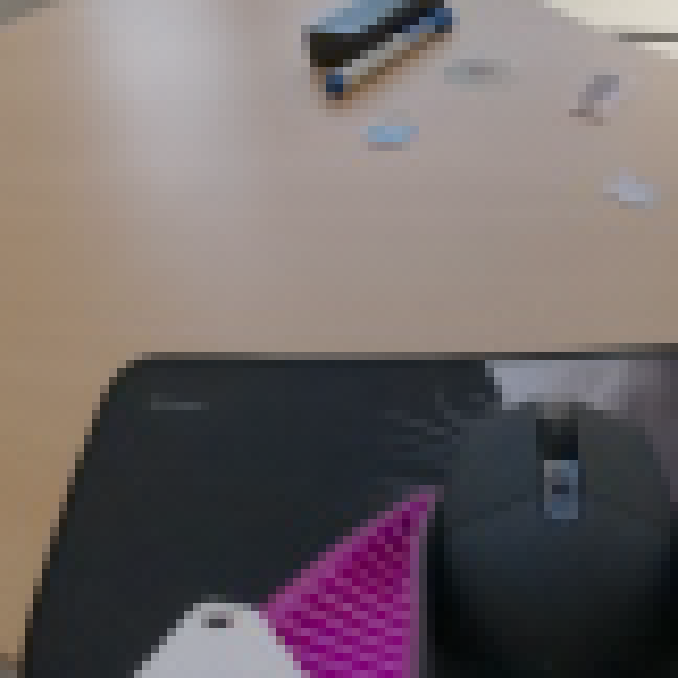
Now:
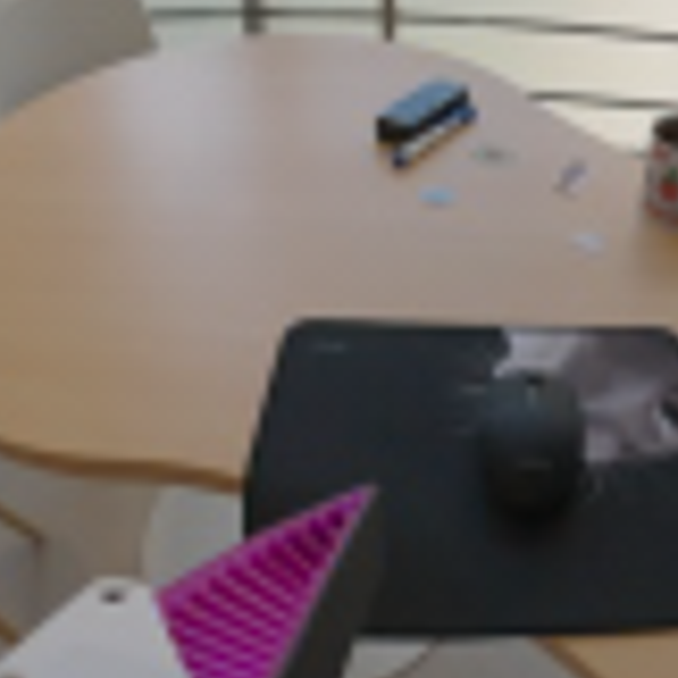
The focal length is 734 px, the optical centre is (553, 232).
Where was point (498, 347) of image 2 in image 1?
[477, 391]
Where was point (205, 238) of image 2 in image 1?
[47, 223]
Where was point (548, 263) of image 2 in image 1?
[568, 231]
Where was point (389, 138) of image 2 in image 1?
[325, 58]
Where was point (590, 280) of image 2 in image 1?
[642, 256]
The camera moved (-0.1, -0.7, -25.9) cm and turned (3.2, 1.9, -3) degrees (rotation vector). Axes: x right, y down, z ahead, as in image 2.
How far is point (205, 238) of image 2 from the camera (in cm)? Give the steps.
Same point in image 1: (47, 223)
Lens distortion: too large to triangulate
Depth ≈ 61.3 cm
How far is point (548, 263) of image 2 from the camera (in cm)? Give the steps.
Same point in image 1: (568, 231)
Lens distortion: small
With the camera's turn undone = (568, 231) rotated by (-3.2, -1.9, 3) degrees = (543, 272)
Shift in y = 272 − 263 = 9 px, too small to triangulate
Depth ≈ 62.3 cm
